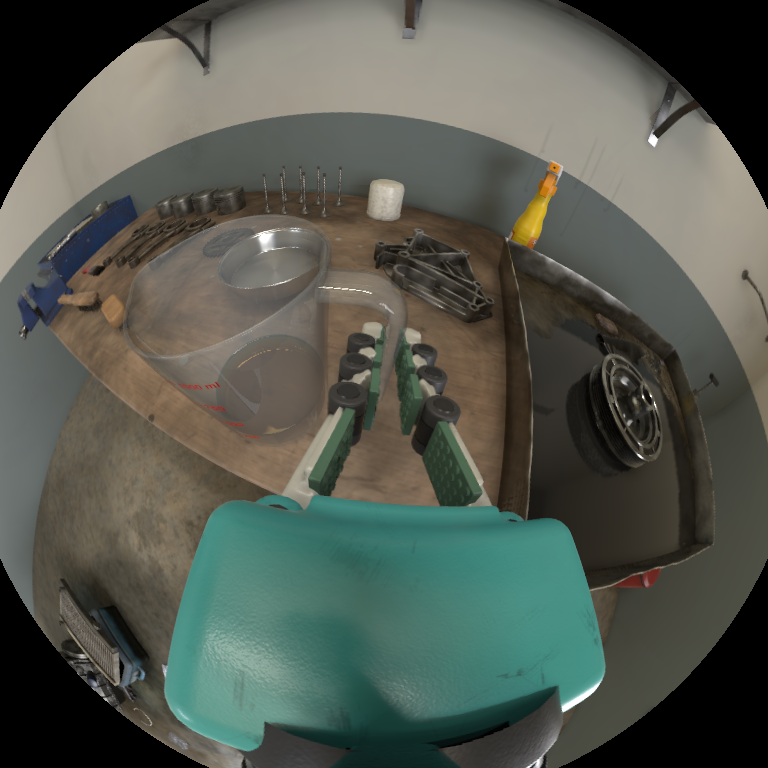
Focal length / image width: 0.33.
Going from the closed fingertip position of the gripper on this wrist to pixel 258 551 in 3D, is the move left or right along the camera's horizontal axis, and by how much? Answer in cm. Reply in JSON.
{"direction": "left", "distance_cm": 2.4}

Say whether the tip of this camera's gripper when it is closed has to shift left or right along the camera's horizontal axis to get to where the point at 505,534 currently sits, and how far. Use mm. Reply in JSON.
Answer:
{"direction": "right", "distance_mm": 21}

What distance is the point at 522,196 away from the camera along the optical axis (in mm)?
392

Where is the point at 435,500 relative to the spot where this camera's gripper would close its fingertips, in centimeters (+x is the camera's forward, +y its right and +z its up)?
(4.6, 4.0, -11.5)

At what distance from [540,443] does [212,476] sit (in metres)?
1.22

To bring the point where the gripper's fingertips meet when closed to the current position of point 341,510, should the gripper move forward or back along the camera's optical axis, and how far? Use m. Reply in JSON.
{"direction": "back", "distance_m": 0.103}

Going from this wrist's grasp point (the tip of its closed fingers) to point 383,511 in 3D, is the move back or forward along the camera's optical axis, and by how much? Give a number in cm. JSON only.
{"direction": "back", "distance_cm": 10.1}

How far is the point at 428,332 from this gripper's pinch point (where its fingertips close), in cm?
15.2

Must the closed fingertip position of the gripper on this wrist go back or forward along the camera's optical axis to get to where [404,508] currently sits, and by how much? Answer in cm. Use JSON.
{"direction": "back", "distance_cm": 9.9}

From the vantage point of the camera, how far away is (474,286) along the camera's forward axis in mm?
311

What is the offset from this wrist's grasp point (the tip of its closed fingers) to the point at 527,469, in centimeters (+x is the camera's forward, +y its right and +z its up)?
(0.7, 10.0, -7.9)

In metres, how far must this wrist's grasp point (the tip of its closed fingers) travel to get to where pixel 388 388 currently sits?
0.10

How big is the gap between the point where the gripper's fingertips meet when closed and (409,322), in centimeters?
15.4

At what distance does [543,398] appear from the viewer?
0.25m

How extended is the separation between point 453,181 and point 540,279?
28.8 centimetres

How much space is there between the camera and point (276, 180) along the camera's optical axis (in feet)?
1.59

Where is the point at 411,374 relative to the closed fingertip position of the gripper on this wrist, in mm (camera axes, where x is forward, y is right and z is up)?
(-36, 9, -13)

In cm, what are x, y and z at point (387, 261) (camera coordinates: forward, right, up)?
(34.0, 0.5, 17.8)

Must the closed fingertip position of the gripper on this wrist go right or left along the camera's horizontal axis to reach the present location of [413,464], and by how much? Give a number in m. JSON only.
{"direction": "right", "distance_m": 0.022}

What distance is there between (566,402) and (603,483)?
0.11m
